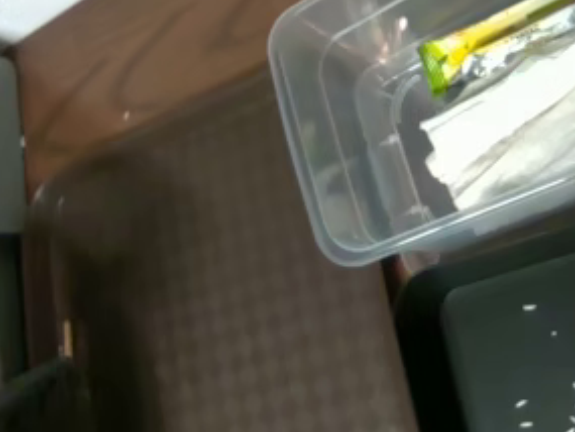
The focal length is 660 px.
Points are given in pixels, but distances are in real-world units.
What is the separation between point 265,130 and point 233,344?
0.464 ft

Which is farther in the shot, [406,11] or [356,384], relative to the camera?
[356,384]

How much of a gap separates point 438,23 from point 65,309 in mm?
353

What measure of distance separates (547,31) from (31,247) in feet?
1.42

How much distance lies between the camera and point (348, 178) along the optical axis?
0.32 m

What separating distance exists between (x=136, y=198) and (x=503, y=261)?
282 mm

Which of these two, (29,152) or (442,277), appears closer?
(442,277)

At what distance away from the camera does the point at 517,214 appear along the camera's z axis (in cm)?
31.5

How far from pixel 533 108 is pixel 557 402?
0.501 feet

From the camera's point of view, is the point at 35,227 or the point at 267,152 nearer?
the point at 267,152

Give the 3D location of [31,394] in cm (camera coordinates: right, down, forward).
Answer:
(-3.0, 2.1, 8.7)

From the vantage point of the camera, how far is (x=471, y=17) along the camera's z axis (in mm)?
354

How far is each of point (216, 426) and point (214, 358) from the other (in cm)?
4.3

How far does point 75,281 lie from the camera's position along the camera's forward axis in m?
0.53

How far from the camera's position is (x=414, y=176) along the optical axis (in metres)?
0.37

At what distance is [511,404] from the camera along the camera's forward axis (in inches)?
13.20

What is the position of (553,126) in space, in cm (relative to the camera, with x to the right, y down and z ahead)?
(13.9, -4.7, 32.3)

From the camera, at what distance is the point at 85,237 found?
534 millimetres

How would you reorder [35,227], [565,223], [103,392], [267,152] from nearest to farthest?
[565,223] → [267,152] → [103,392] → [35,227]

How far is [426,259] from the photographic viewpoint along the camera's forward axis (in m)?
0.36

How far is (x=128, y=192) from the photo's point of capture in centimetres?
51.5

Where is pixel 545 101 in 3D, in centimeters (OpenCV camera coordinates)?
(13.5, -5.9, 32.2)

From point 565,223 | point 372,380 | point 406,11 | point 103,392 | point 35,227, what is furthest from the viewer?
point 35,227
